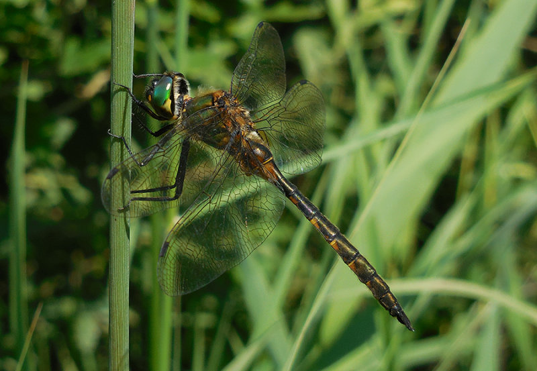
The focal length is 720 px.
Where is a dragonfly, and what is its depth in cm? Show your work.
Location: (230, 170)
Edges: (179, 73), (410, 328)
Size in the image = √((410 − 179)² + (328 − 73)²) = 344 px
Physical size ≈ 5.0 cm
Distance from the camera = focal length × physical size / size in the image = 720 × 5.0 / 344 = 10.5 cm
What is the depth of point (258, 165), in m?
0.110
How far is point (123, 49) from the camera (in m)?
0.075
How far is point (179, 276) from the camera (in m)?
0.094
